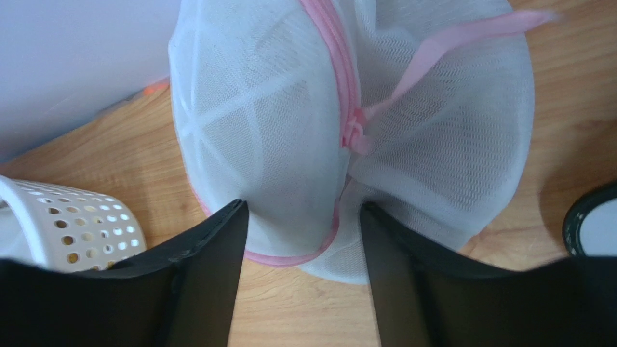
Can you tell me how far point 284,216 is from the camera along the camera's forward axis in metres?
0.146

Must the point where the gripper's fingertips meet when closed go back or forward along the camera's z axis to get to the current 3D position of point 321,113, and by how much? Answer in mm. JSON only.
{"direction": "back", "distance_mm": 26}

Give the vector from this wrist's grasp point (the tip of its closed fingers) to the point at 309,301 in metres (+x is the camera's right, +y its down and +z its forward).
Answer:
(0.004, 0.067, 0.052)

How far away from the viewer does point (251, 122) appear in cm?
13.3

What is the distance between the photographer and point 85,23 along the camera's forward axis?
0.177 metres

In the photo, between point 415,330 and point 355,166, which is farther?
point 355,166

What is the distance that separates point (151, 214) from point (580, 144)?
285 millimetres

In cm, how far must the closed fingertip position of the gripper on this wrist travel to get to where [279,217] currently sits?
1.2

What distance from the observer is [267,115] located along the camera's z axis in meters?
0.130

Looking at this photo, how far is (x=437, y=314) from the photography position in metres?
0.061

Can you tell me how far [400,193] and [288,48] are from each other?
0.074 meters

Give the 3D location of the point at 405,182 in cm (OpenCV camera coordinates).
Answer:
(4.2, 0.4, 12.9)

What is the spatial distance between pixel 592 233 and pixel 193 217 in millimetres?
233

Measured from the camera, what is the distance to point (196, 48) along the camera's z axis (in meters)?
0.134

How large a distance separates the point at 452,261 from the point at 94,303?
0.075 meters

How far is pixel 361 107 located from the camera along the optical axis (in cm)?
13.1

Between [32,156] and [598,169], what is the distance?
0.473 meters

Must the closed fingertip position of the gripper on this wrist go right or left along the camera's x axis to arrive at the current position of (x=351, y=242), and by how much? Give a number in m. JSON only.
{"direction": "right", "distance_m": 0.023}

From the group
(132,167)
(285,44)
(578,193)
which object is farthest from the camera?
(132,167)

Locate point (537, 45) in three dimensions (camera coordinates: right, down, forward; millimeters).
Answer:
(110, -60, 145)

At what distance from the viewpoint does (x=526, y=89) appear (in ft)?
0.372

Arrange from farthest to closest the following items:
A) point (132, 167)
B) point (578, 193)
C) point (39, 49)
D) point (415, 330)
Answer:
point (132, 167), point (39, 49), point (578, 193), point (415, 330)

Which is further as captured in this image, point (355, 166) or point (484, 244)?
point (484, 244)

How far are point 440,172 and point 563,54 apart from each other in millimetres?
86

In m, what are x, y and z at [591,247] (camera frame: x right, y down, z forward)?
(0.114, 0.030, 0.123)

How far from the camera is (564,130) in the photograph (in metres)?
0.142
